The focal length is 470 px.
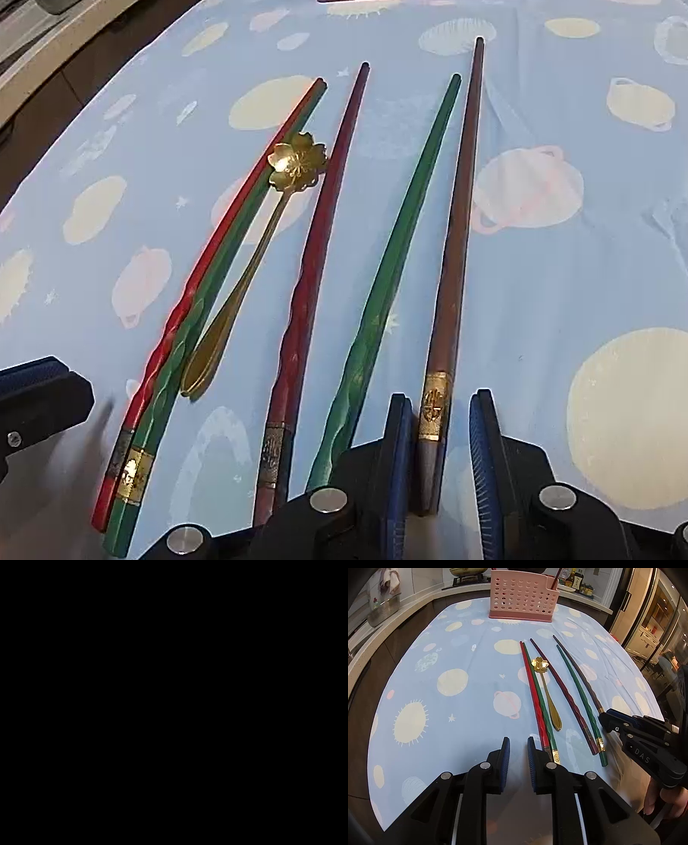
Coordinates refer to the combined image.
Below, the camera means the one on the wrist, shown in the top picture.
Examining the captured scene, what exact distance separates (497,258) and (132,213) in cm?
18.7

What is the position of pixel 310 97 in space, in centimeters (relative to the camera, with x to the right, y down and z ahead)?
(-2.1, -9.7, 24.0)

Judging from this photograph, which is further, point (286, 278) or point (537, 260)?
point (286, 278)

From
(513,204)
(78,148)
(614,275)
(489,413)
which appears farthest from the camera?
(78,148)

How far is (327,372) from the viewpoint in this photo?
0.144 metres

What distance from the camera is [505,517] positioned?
0.232 feet

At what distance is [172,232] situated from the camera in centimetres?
21.0

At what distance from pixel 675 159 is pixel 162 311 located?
217 mm

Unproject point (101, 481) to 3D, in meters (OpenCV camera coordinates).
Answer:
(-0.093, 0.071, 0.145)

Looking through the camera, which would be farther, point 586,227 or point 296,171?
point 296,171

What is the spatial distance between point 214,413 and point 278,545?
8.6cm

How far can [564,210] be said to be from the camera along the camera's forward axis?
15.2 cm

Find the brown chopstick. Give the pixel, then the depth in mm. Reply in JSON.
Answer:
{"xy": [455, 232], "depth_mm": 159}

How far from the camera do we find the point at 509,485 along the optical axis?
7.9 centimetres

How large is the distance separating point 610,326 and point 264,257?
0.126 meters

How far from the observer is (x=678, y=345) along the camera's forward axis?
0.367 ft

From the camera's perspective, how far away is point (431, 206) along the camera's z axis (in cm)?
17.1

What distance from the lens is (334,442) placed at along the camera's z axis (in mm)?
126
